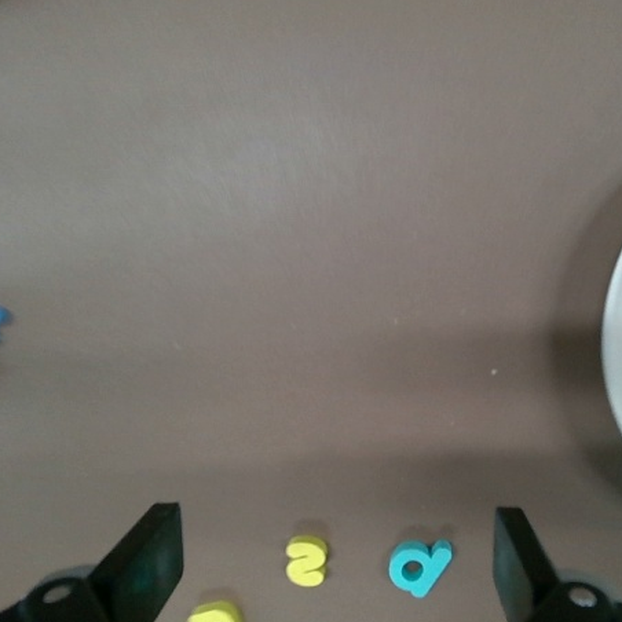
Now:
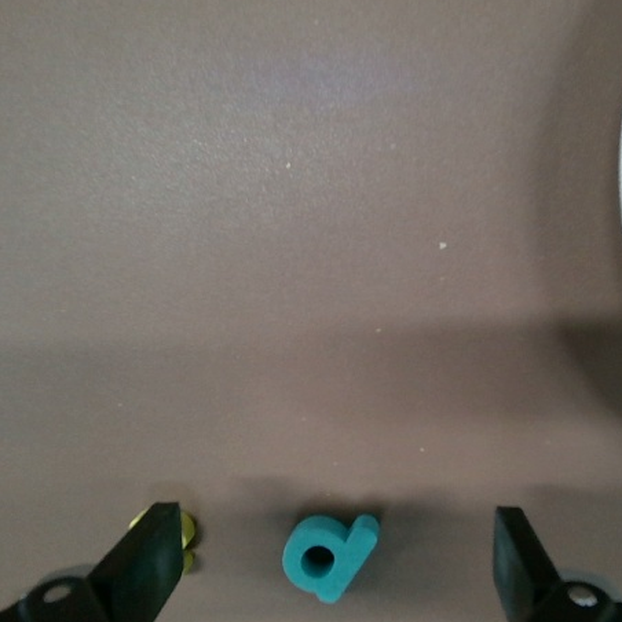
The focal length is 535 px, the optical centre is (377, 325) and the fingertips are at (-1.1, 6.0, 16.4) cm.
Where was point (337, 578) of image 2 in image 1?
[426, 581]
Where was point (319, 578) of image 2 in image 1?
[414, 581]
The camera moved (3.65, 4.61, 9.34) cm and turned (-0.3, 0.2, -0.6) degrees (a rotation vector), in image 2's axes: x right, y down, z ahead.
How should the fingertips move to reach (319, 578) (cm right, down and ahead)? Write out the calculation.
Same point in image 1: (414, 581)
Lens distortion: small
Corrected for the turn = (414, 581) rotated by (0.3, -0.2, 0.6) degrees = (409, 578)
Shift in x = 409 − 319 = 90 px
Pixels from centre = 409 − 377 = 32 px
Depth = (focal length × move right − pixels from centre × move ahead) / shift = (535 × 3.65 − 32 × 9.34) / 90 = (1952.75 − 298.88) / 90 = 1653.87 / 90 = 18.4 cm
Right of the camera = (x − centre x) × depth / focal length = (319 − 377) × 18.4 / 535 = -2.0 cm
Down from the camera = (y − centre y) × depth / focal length = (578 − 325) × 18.4 / 535 = 8.7 cm
From the fingertips = (right, down, depth) − fingertips = (-2.0, 8.7, 18.4) − (-1.1, 6.0, 16.4) = (-0.9, 2.7, 2.0) cm
Between the fingers? no
